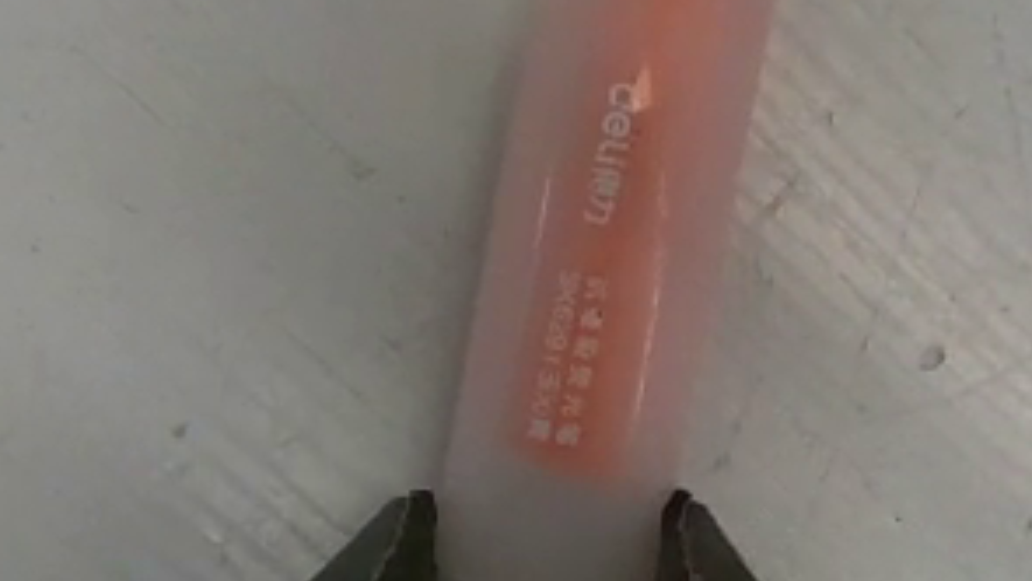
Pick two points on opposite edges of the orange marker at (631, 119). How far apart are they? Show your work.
Real size ≈ 2.3 cm
Opposite edges: (518, 97), (741, 141)
Size in the image = √((741 − 518)² + (141 − 97)²) = 227 px
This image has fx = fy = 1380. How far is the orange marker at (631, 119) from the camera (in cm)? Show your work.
Distance = focal length × real size / size in the image = 1380 × 2.3 / 227 = 14.0 cm
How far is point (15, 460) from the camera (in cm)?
14.9
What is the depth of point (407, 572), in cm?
12.0
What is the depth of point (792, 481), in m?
0.150
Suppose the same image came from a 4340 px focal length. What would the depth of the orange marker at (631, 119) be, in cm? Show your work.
Distance = focal length × real size / size in the image = 4340 × 2.3 / 227 = 44.0 cm
